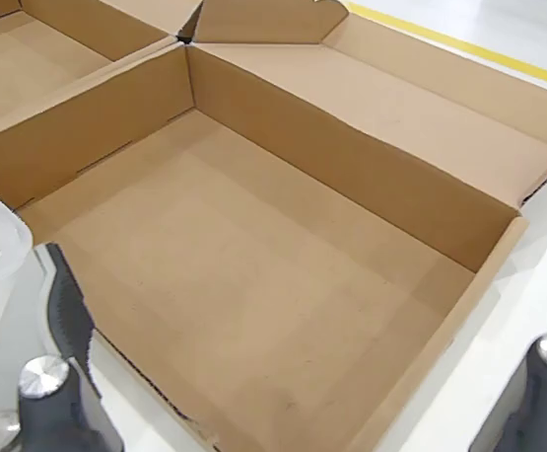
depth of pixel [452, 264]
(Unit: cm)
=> Roughly 34.1 centimeters
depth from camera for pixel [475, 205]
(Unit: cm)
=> Roughly 30.5 centimeters
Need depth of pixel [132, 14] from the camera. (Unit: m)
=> Roughly 0.471 meters
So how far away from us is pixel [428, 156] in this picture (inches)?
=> Roughly 12.8 inches
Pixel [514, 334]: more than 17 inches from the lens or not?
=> No
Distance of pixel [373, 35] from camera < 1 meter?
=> Yes
